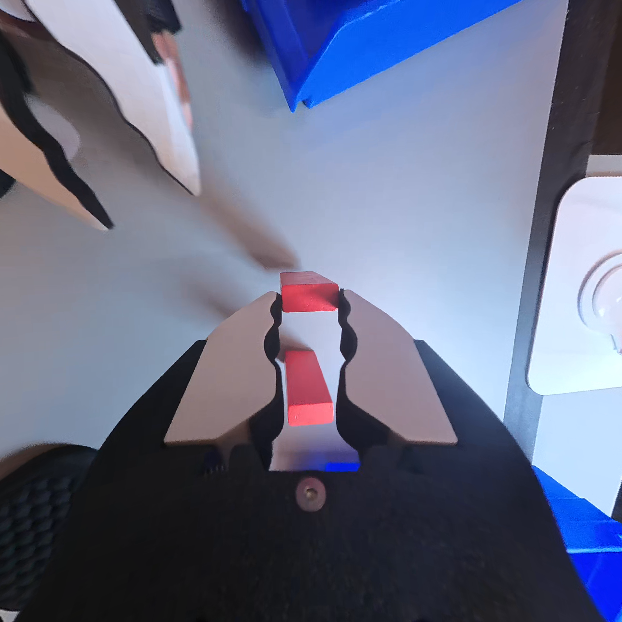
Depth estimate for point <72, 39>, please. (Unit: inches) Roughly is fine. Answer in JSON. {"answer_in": 4}
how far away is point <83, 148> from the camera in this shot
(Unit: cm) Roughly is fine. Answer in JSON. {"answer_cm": 19}
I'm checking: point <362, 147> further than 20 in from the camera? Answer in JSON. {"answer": false}
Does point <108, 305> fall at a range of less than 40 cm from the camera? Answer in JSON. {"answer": true}
